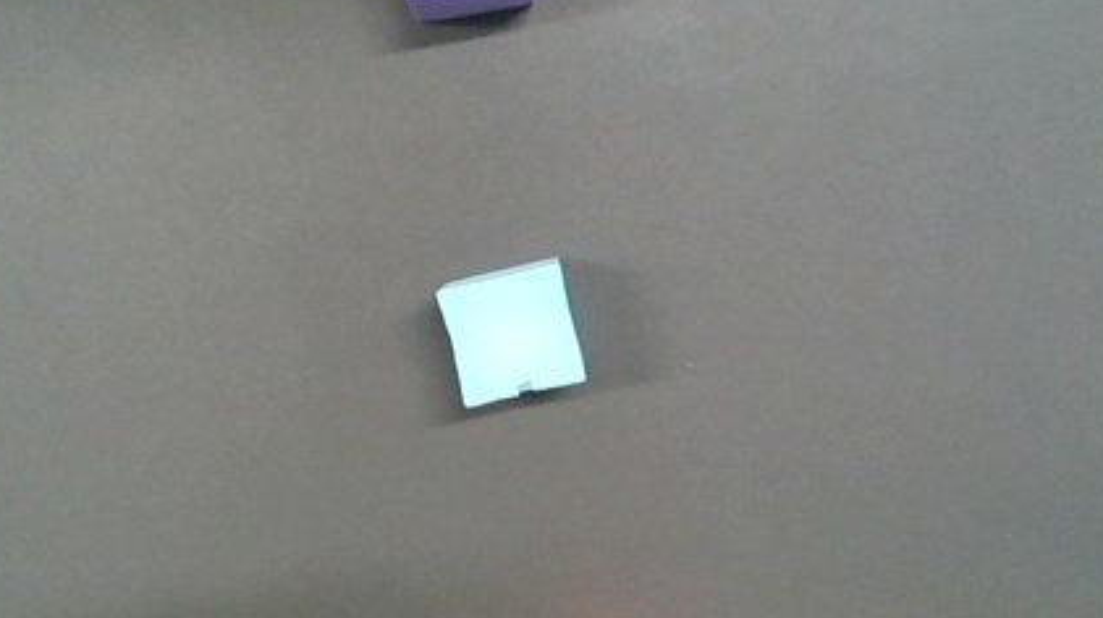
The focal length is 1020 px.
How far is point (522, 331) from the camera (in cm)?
52.0
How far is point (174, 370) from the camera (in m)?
0.56
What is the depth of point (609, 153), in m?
0.54
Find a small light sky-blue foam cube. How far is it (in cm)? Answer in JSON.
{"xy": [504, 318], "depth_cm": 51.9}
